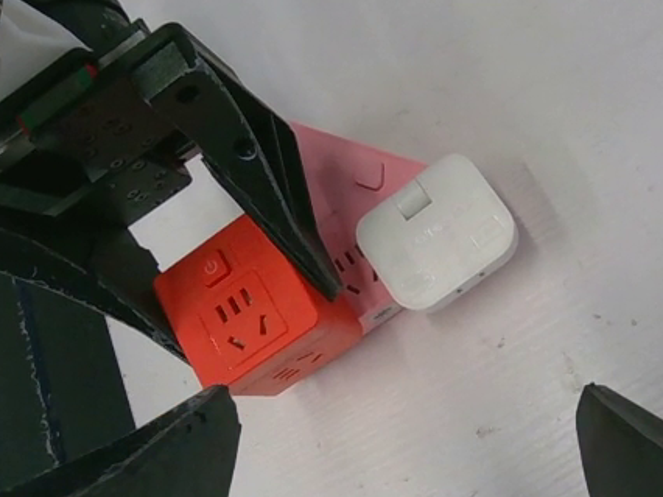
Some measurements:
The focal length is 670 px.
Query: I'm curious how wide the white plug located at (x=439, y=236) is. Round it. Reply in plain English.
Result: Width-wise, the white plug located at (x=439, y=236) comes in at 6 centimeters.
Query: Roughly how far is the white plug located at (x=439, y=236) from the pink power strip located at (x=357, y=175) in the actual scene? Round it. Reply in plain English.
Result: A straight line from the white plug located at (x=439, y=236) to the pink power strip located at (x=357, y=175) would be 6 centimeters long.
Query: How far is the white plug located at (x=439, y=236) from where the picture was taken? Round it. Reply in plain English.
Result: The estimated depth of the white plug located at (x=439, y=236) from the camera is 31 centimeters.
